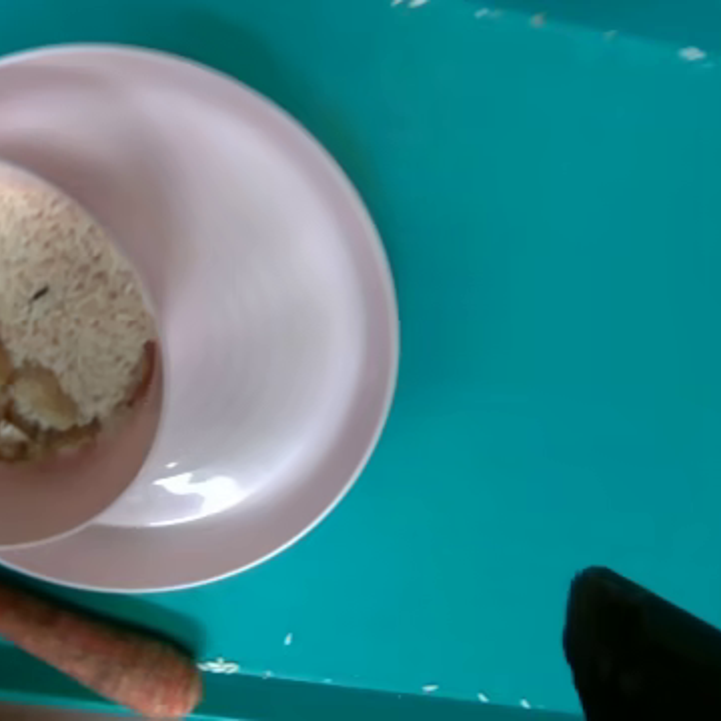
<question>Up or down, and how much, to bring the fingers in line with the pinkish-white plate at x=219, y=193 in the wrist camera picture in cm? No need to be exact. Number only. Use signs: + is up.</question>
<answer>3</answer>
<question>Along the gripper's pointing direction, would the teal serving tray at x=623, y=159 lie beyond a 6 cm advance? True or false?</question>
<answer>True.</answer>
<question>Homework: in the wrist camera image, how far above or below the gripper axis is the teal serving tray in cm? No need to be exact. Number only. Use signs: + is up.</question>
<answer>4</answer>
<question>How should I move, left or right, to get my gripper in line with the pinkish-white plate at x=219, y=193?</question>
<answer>left</answer>
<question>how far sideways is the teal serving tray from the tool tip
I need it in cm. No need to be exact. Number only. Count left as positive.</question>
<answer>-12</answer>
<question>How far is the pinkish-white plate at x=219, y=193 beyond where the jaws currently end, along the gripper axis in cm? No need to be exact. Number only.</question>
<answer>14</answer>
